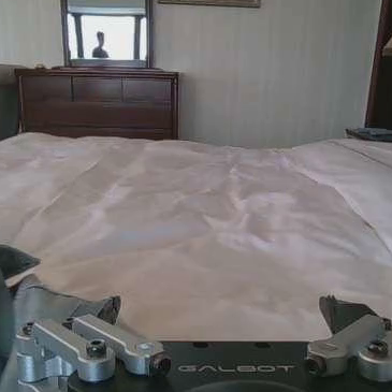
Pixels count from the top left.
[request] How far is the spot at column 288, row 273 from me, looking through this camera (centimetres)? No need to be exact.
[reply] 59 cm
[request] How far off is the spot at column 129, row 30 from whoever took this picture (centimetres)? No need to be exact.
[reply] 337 cm
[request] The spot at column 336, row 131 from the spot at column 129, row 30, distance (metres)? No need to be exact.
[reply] 1.91 m
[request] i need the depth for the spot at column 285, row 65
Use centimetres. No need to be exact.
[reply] 346 cm
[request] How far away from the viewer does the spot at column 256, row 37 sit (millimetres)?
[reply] 3409 mm
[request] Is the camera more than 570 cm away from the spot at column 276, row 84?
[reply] No
